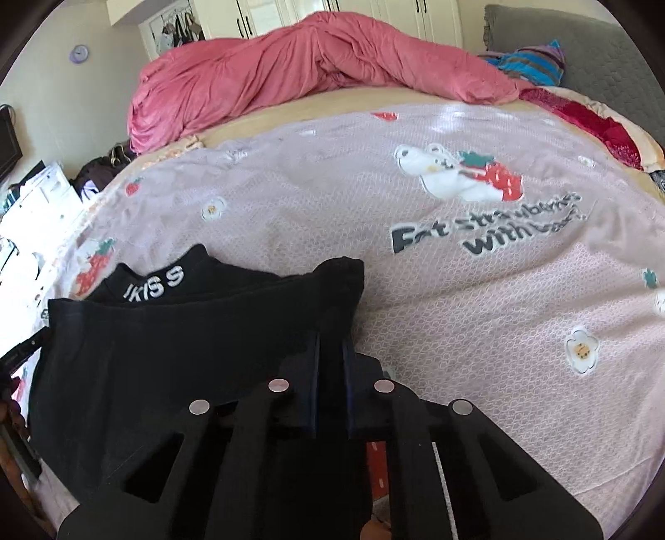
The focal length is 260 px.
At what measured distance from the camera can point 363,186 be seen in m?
0.250

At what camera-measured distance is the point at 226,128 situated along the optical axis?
685 millimetres

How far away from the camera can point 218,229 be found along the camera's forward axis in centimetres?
25.1

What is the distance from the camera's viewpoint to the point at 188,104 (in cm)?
71.9

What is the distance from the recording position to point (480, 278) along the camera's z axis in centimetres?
15.5

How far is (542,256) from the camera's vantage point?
152mm

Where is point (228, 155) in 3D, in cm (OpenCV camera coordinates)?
(-19.1, -22.1, 41.8)

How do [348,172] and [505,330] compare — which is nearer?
[505,330]

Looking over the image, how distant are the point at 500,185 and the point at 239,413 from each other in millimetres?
298

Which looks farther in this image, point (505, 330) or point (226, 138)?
point (226, 138)

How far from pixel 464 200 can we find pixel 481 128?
0.255 meters

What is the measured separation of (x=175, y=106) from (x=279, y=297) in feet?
3.495

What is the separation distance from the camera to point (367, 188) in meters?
0.247

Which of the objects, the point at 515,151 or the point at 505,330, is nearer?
the point at 505,330

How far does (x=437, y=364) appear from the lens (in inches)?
5.00

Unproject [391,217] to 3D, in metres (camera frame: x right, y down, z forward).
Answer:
(0.052, -0.048, 0.211)

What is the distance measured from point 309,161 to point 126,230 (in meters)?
0.321

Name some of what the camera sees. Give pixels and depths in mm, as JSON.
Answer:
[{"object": "pale pink bedspread", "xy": [437, 290], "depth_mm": 156}, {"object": "rumpled pink duvet", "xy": [290, 70], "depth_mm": 718}, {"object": "black folded garment", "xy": [187, 332], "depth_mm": 159}]
